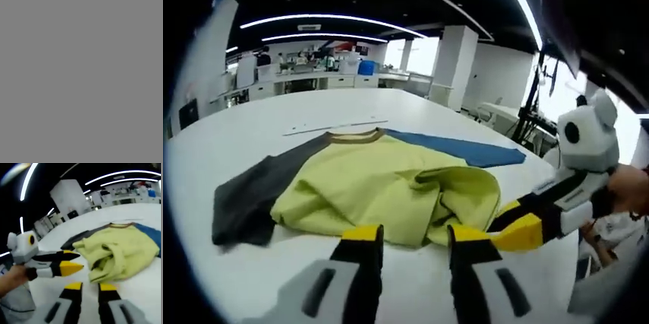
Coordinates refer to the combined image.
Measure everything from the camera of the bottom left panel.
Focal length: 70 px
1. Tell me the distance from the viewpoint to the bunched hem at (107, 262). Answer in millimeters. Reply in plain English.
Roughly 144 millimetres from the viewpoint.
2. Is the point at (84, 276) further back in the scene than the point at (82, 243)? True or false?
false
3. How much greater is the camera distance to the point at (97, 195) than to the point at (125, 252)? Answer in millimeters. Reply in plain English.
Something like 1771 millimetres.
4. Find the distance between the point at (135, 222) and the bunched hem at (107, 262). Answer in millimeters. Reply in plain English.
Close to 288 millimetres.
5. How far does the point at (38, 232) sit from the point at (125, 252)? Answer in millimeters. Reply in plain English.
About 6108 millimetres, straight-line.
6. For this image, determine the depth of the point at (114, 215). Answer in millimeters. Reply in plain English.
That's 460 millimetres.
